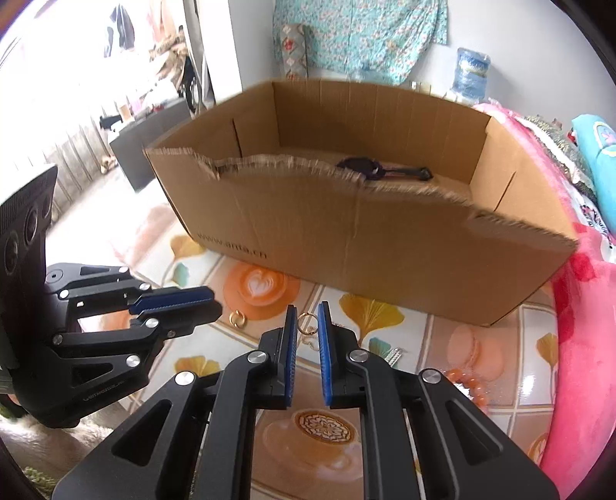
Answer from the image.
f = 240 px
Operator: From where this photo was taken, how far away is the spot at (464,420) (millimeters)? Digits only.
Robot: 44
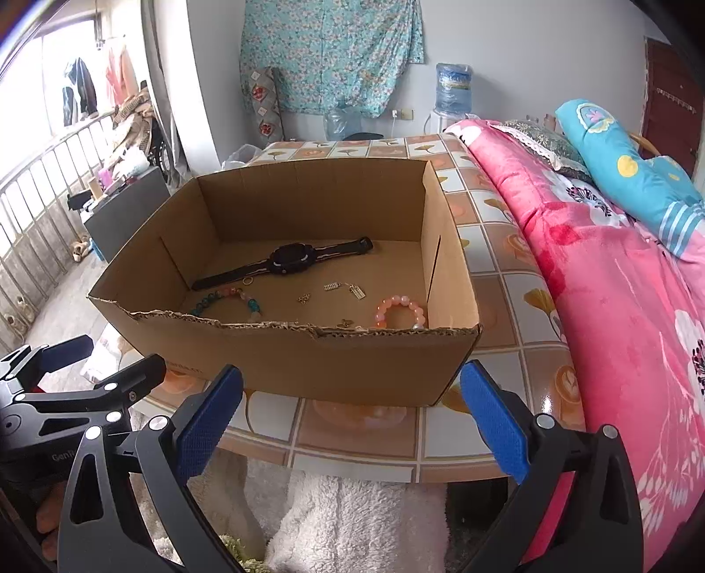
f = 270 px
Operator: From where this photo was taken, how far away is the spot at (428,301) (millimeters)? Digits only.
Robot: 259
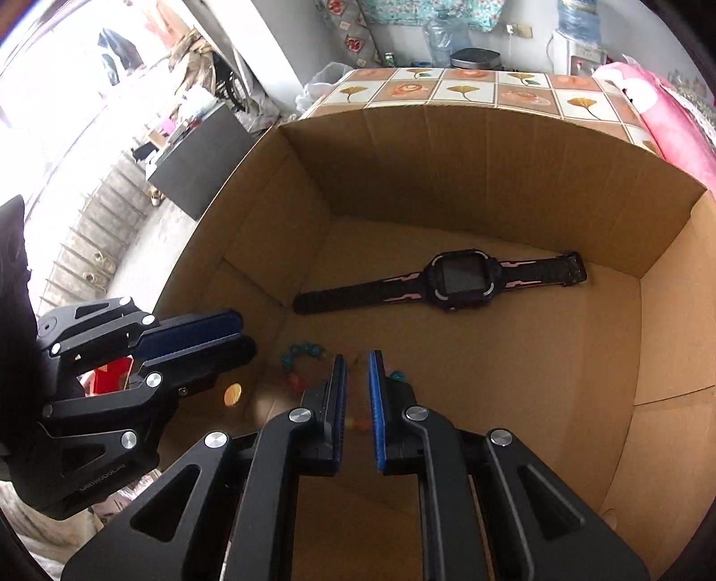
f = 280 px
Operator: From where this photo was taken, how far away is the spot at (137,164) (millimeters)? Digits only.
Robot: 1525
